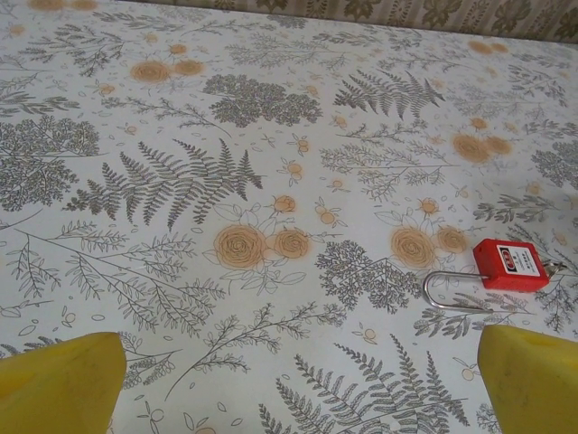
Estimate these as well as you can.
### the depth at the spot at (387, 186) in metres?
around 0.341 meters

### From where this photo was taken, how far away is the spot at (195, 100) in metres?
around 0.367 meters

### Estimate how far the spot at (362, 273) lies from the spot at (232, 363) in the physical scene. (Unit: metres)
around 0.120 meters

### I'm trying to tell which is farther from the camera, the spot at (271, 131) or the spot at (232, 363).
the spot at (271, 131)

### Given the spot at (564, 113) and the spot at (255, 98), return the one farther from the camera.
the spot at (564, 113)

